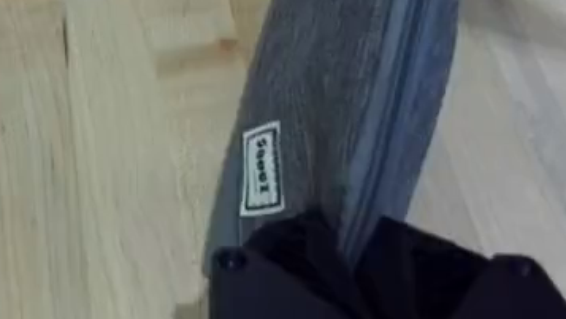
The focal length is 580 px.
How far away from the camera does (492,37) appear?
13.39 inches

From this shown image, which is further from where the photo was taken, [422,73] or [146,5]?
[146,5]

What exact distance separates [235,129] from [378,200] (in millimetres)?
85

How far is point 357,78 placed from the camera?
0.208 meters

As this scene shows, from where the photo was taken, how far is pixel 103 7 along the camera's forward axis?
0.998 feet

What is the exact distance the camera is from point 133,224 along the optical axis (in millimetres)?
258

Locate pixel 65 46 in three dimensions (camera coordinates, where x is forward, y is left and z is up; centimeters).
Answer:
(29.0, 11.3, 5.9)

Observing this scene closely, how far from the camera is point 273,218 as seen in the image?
8.45 inches

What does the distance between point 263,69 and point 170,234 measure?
85 mm

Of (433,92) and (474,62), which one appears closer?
(433,92)

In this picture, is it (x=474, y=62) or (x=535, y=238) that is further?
(x=474, y=62)

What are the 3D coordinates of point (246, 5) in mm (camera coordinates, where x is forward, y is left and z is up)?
(321, 21, 84)

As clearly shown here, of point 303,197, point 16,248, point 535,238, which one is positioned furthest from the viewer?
point 535,238

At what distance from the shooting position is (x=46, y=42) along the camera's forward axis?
289 millimetres

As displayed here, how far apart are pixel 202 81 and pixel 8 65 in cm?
9.9

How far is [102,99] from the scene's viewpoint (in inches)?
11.09

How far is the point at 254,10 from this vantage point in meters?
0.320

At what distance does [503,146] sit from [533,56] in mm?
62

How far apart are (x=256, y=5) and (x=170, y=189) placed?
0.118 m

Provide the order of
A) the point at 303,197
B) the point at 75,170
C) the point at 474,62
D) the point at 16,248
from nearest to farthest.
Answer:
the point at 303,197 < the point at 16,248 < the point at 75,170 < the point at 474,62

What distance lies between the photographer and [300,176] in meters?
0.211

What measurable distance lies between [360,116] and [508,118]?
146 mm

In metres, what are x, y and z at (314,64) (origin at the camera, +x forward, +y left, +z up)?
(0.224, -0.011, 0.036)
